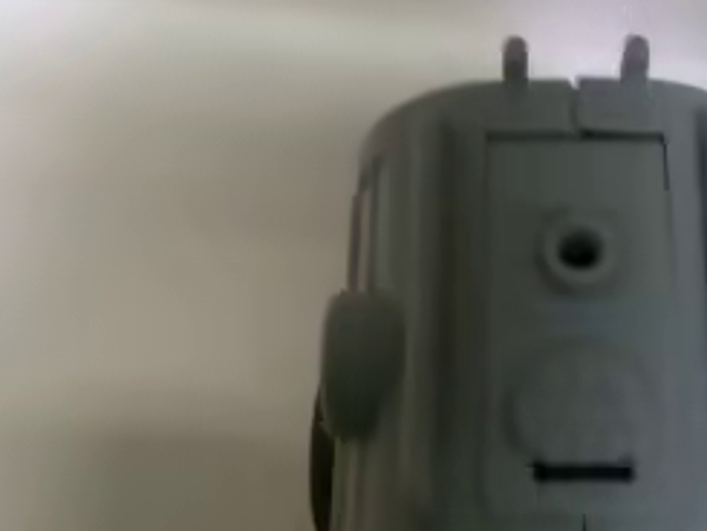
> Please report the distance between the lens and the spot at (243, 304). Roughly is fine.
6 inches.
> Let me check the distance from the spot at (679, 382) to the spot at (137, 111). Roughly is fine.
5 inches.
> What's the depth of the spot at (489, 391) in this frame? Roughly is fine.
3 inches.
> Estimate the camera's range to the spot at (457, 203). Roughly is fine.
3 inches.
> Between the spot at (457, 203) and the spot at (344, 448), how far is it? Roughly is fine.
1 inch.
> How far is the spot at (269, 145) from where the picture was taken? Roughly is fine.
7 inches.
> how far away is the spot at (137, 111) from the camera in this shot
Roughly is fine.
7 inches.
